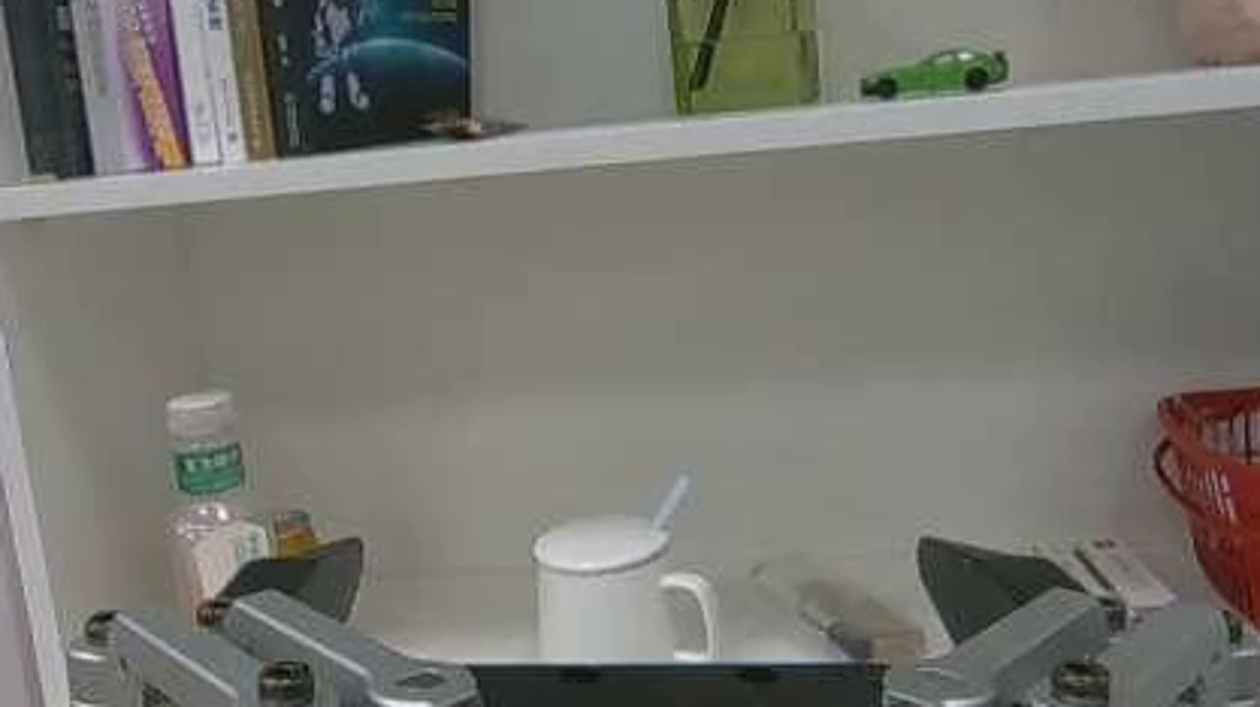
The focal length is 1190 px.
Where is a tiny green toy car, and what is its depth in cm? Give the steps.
Pixel: (938, 77)
Edges: (861, 79), (1006, 68)
Span in the image = √((1006 - 861)² + (79 - 68)²) = 145 px
Physical span ≈ 3.1 cm
Depth = focal length · physical span / span in the image = 1190 · 3.1 / 145 = 25.4 cm
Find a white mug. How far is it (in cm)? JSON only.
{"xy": [608, 590], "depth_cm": 27.0}
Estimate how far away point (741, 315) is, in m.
0.348
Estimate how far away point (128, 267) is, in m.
0.334
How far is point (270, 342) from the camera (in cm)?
37.0
